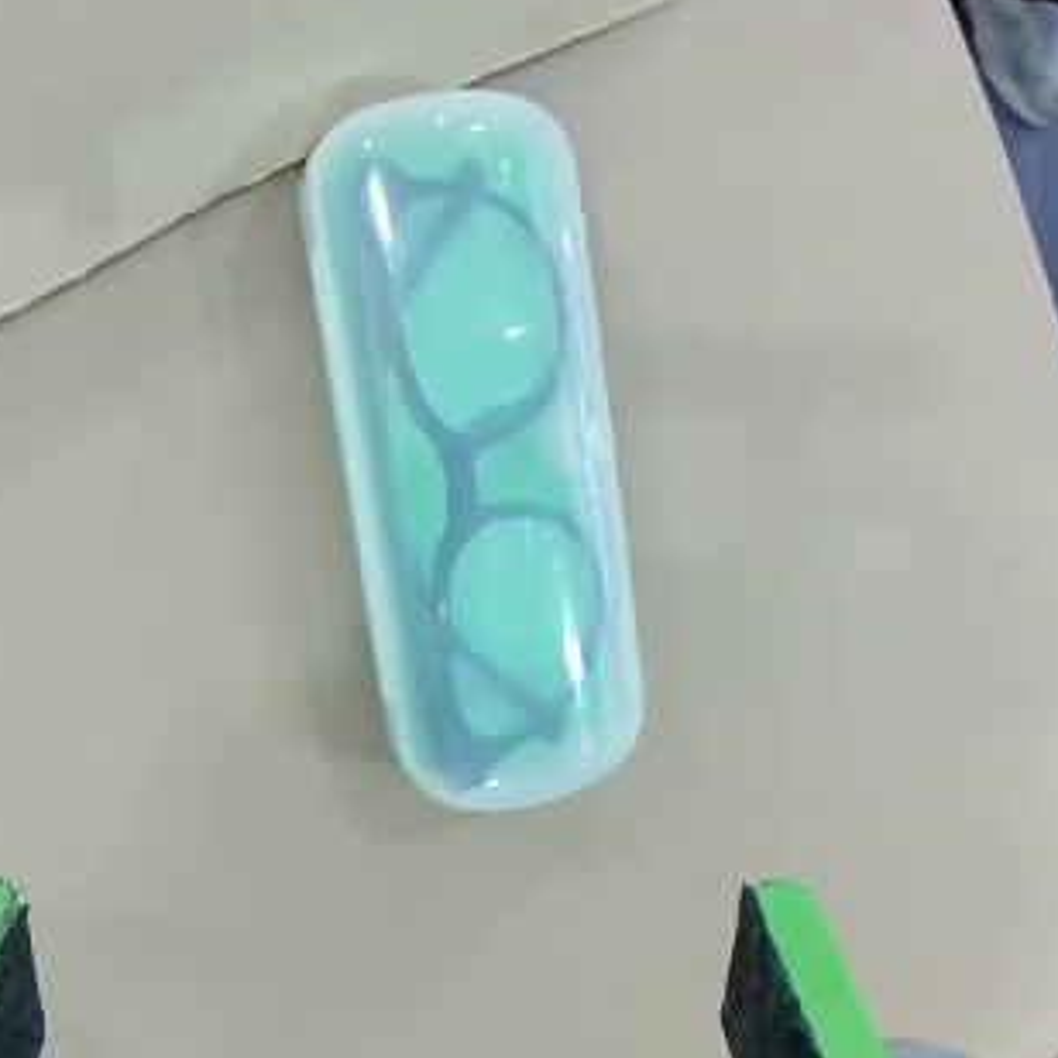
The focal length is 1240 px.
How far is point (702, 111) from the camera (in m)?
0.29
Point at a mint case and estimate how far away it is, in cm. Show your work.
Position in the image: (472, 455)
Opposite edges: (425, 92), (523, 807)
Size in the image = √((523 − 425)² + (807 − 92)²) = 722 px
Actual size ≈ 16.1 cm
Depth = focal length × actual size / size in the image = 1240 × 16.1 / 722 = 27.7 cm
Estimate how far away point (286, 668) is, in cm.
29.1
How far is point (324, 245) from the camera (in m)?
0.26
